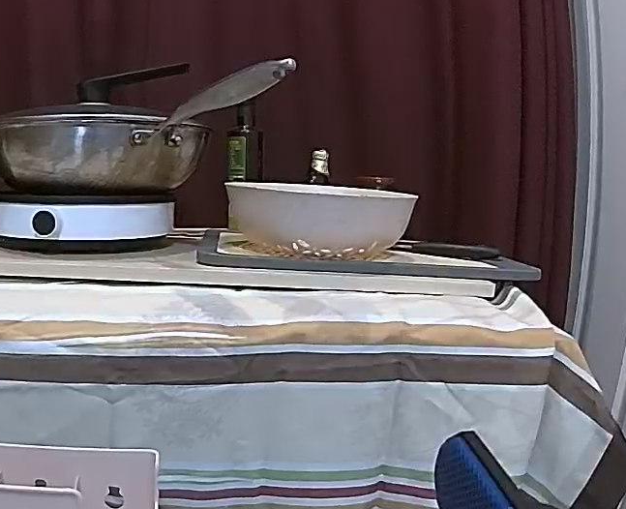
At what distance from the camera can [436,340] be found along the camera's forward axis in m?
0.596

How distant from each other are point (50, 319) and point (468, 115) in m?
0.826

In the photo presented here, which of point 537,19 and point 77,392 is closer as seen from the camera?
point 77,392

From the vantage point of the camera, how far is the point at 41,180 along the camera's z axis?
65.4cm

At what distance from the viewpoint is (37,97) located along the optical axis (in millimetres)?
1005

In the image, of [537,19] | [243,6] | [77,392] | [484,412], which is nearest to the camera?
[77,392]

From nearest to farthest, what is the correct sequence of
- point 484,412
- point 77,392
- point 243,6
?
point 77,392 → point 484,412 → point 243,6

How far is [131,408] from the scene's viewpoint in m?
0.559

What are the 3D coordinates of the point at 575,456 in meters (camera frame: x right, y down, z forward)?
(0.307, 0.219, 0.601)

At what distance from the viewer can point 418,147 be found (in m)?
1.122

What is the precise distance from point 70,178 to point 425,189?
27.38 inches

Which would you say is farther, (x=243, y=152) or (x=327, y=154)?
(x=327, y=154)

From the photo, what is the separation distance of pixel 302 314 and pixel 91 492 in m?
0.273

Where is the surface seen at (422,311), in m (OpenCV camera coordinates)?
(0.116, 0.058, 0.616)

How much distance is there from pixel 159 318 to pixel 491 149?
26.85 inches

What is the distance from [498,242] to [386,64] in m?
0.388

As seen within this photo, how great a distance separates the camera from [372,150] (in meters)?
1.115

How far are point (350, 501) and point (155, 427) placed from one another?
22.6 cm

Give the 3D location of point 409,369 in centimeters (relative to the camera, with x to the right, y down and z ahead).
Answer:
(10.1, 11.5, 59.3)

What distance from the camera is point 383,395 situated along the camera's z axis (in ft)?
1.949

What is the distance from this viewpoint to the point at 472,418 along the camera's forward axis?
0.595 m

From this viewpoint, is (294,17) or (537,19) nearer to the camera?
(537,19)

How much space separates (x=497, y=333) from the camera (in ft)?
1.996
